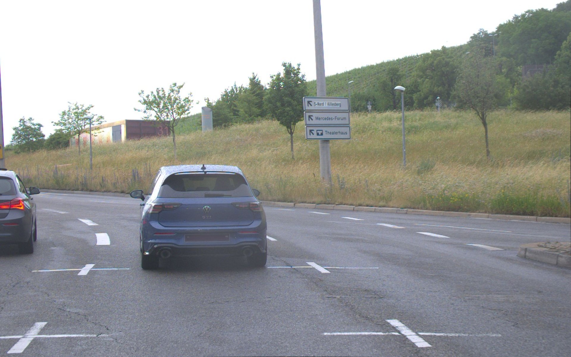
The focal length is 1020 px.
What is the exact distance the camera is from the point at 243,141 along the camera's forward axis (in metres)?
70.9

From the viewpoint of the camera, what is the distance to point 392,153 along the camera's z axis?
52774mm

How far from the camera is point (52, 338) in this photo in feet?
29.8

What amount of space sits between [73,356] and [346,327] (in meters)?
2.55

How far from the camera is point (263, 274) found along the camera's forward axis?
13.6m

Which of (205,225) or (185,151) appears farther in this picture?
(185,151)

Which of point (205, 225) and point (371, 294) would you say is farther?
point (205, 225)

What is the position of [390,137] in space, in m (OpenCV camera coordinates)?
(6.48, -2.22, 61.58)

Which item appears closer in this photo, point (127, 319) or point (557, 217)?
point (127, 319)

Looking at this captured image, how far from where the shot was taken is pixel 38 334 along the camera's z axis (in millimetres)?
9211

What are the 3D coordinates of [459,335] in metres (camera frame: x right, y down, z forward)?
(1.52, 1.38, 8.80)

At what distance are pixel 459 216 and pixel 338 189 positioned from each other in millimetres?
6236

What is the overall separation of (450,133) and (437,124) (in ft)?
14.3

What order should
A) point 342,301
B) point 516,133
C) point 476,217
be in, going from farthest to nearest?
point 516,133, point 476,217, point 342,301

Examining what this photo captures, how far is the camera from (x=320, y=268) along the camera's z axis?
1453 centimetres

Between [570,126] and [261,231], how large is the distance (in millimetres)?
46706

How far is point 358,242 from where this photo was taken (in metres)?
18.8

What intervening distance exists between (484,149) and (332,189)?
54.8 feet

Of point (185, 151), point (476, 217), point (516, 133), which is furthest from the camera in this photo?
point (185, 151)

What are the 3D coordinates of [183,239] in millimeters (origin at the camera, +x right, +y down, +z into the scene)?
(-1269, 815, 12994)

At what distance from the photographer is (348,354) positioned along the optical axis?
8.10 meters

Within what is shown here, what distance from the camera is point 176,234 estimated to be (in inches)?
514

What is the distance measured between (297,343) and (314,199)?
2534 cm
